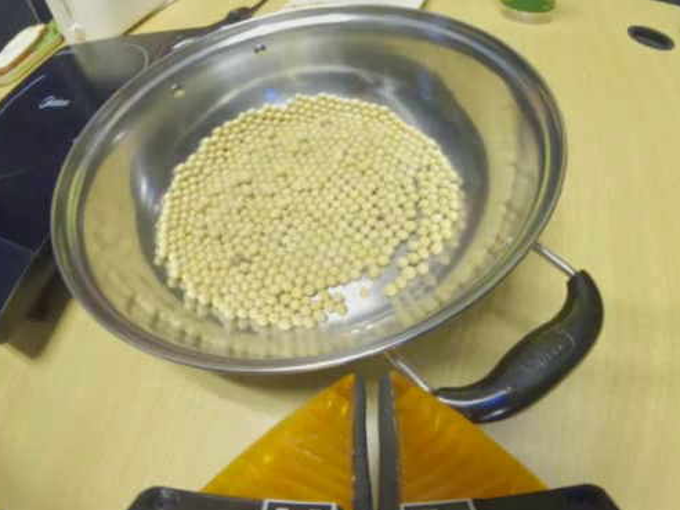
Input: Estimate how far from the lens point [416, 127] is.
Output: 26.4 centimeters
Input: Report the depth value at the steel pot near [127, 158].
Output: 25.9 centimeters
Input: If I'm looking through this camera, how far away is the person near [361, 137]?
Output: not in the image
